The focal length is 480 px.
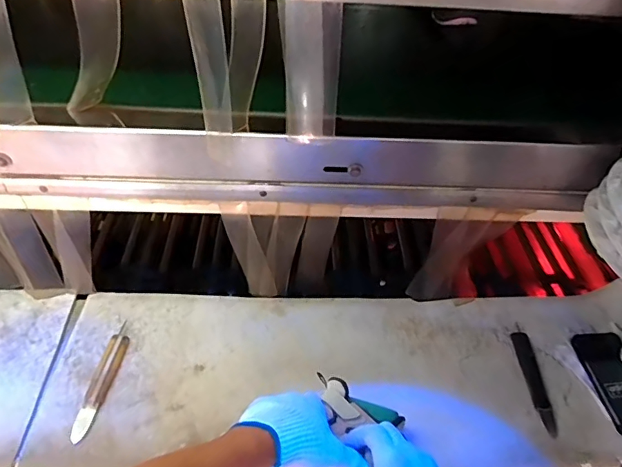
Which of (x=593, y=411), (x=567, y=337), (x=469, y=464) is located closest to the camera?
(x=469, y=464)

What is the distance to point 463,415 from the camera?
27.12 inches

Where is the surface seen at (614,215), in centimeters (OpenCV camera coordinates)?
(38.0, -2.3, 59.0)

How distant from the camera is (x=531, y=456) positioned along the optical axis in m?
0.66

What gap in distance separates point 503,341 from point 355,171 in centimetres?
39.7

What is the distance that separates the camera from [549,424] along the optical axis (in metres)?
0.69

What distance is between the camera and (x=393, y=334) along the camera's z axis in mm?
797

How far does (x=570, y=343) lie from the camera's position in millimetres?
788

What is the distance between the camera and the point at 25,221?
72.3 centimetres

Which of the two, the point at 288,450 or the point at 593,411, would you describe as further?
the point at 593,411

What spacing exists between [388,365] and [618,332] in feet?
1.30

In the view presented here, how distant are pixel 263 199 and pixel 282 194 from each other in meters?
0.03

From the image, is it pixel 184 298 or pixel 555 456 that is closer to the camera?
pixel 555 456

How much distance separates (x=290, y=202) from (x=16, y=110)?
372 mm

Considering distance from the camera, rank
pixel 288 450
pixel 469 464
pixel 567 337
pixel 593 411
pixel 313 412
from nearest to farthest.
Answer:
pixel 288 450, pixel 313 412, pixel 469 464, pixel 593 411, pixel 567 337

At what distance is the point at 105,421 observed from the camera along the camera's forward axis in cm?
67.4

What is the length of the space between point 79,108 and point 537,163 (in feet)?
2.12

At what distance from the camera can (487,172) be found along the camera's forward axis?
0.74 m

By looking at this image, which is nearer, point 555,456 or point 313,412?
point 313,412

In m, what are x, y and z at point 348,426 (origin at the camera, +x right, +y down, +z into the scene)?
(0.047, 0.243, 0.600)

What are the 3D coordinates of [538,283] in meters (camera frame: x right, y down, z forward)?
(0.473, 0.104, 0.981)

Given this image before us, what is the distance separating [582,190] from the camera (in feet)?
2.23

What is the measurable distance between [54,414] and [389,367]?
0.49 metres
